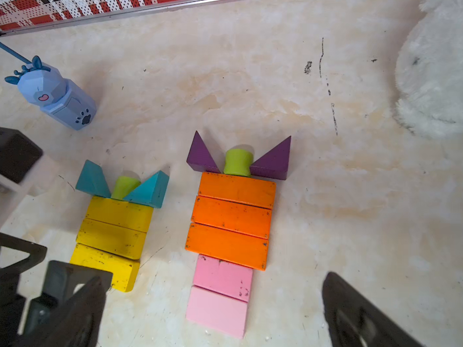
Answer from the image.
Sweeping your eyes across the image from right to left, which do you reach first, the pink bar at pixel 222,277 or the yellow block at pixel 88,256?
the pink bar

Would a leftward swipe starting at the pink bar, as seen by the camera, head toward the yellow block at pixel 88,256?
yes

